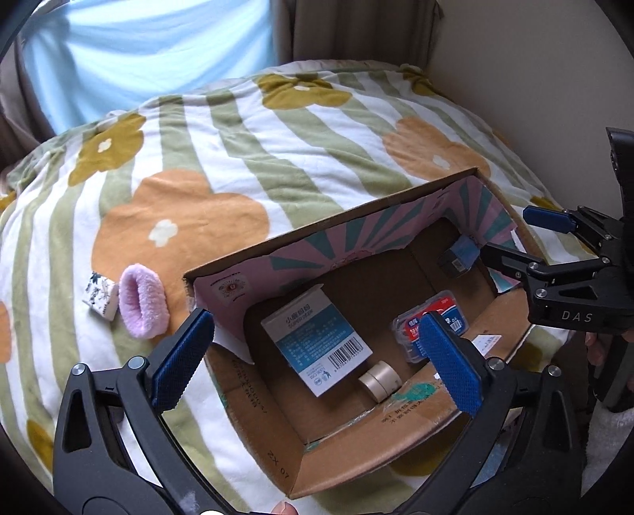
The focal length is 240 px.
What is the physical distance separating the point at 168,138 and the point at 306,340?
508 millimetres

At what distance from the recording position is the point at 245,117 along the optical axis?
50.8cm

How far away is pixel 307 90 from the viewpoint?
571 millimetres

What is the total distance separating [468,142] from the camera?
20.22 inches

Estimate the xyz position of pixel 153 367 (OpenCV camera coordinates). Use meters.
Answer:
(-0.057, 0.044, 0.063)

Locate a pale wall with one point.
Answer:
(535, 71)

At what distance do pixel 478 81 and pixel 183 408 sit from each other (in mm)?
1224

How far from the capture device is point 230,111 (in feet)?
1.725

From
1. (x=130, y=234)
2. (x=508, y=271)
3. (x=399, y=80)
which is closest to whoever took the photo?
(x=508, y=271)

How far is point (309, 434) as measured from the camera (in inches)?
6.96

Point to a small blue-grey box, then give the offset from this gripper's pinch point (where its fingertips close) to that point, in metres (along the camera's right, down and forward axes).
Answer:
(460, 258), offset (0.161, -0.017, 0.110)

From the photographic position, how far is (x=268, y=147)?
440 millimetres

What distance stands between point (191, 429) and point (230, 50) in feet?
3.787

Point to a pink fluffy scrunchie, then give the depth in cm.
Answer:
(141, 303), 19.4 cm

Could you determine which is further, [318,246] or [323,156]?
[323,156]

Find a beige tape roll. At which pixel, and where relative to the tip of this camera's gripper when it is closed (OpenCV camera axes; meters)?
(379, 381), offset (0.056, 0.090, 0.056)

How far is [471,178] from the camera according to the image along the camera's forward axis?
0.780 ft

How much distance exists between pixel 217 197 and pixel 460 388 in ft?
1.155

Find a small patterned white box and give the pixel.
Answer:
(101, 295)

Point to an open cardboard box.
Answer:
[337, 214]

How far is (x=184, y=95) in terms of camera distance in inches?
21.00

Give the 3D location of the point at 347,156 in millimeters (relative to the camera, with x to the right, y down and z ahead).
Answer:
(51, -143, 391)

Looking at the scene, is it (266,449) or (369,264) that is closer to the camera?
(266,449)
